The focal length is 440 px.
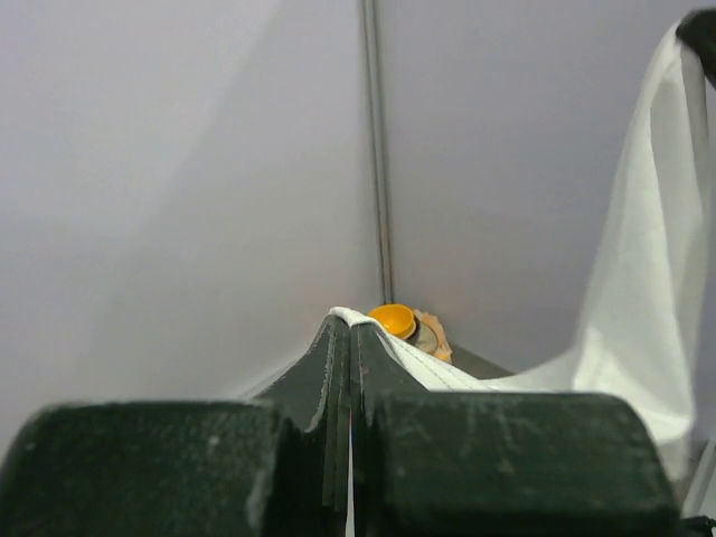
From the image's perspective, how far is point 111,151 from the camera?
2.097ft

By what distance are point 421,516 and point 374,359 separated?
2.79 inches

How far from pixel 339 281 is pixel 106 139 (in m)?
0.578

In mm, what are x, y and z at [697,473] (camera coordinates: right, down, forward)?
(534, 320, 686)

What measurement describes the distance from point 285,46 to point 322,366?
0.814 m

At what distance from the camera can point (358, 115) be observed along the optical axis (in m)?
0.946

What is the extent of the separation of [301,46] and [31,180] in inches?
19.43

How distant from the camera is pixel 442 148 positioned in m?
0.881

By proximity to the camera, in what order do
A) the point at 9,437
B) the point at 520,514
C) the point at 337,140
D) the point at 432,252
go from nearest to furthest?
the point at 520,514
the point at 9,437
the point at 337,140
the point at 432,252

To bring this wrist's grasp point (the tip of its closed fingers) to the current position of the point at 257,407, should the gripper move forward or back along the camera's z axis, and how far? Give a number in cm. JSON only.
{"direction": "back", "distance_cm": 11.6}

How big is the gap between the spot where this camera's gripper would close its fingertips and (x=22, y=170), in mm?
630

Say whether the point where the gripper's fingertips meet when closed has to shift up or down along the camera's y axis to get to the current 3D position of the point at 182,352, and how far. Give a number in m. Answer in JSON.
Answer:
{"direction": "down", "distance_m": 0.136}

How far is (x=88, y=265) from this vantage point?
2.179 ft

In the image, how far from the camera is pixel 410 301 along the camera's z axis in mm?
1148

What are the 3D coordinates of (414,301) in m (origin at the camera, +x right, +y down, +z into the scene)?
(0.143, 0.079, 1.136)

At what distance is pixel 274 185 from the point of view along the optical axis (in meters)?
0.854

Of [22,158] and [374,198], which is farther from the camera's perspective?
[374,198]

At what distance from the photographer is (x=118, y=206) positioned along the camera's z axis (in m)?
0.669

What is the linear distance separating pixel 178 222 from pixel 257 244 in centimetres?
16.7

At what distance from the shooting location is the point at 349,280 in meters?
1.089

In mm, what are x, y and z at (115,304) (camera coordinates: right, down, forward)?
(-396, 55, 709)

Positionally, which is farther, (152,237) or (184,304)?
(184,304)

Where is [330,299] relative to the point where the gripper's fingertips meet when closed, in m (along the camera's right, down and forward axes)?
(-0.065, 0.050, 0.913)

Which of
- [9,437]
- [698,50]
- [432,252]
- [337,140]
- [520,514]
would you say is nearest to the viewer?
[520,514]

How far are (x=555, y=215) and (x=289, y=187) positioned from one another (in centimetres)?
50.1

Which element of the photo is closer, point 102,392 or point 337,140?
point 102,392

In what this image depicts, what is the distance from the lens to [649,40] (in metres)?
0.568
